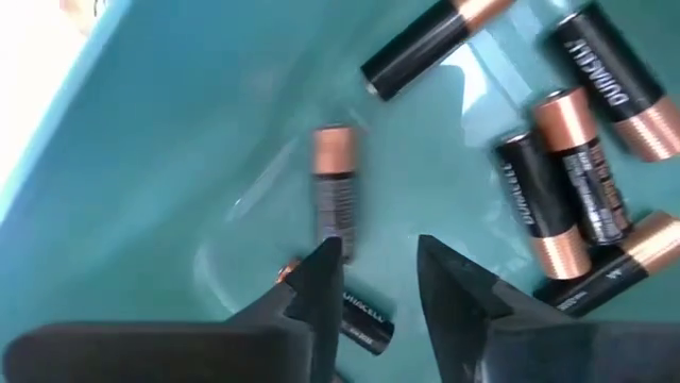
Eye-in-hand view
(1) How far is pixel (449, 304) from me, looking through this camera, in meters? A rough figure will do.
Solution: 0.08 m
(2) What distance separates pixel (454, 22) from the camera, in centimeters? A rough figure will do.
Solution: 10 cm
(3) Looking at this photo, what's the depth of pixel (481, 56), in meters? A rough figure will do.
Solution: 0.11 m
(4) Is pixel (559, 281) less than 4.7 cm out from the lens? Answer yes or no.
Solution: no
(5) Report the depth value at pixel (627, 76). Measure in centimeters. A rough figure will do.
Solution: 9 cm
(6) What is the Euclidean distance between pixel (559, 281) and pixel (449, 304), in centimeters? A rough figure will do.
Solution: 6 cm
